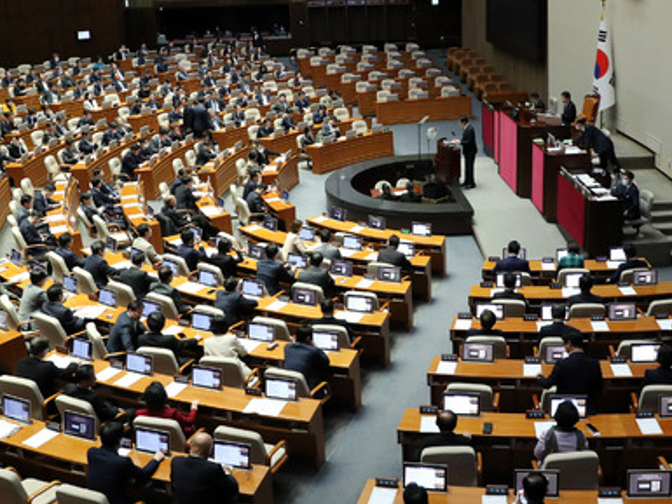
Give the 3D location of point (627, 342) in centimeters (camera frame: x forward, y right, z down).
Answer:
(873, 309, 96)

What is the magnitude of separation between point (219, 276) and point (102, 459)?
5136 mm

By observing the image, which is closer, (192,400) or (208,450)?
(208,450)

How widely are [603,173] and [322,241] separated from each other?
5.05m

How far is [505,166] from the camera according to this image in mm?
18169

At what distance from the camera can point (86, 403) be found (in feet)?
26.2

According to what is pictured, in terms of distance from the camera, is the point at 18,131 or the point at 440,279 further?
the point at 18,131

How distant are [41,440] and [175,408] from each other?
1191 mm

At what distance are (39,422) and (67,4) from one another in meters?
27.3

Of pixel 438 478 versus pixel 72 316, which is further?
pixel 72 316

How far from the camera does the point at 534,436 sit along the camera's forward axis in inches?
286

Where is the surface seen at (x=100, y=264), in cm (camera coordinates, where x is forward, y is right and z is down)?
(1223, -319, 18)

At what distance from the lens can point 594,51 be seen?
18.5 m

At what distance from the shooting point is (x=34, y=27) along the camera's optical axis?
104ft

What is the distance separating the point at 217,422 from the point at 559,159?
881 centimetres

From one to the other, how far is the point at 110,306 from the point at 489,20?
64.3 ft

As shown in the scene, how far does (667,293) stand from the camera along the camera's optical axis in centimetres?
1085

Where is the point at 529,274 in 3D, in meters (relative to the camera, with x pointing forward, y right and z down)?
(12.00, 2.78, 0.32)

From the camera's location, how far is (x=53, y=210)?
15959 mm

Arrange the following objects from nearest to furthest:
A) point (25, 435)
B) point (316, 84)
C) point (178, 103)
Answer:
point (25, 435) → point (178, 103) → point (316, 84)

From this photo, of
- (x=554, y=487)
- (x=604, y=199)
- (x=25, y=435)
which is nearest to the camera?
(x=554, y=487)

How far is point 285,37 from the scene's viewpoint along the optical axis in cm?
3810

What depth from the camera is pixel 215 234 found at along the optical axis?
1539cm
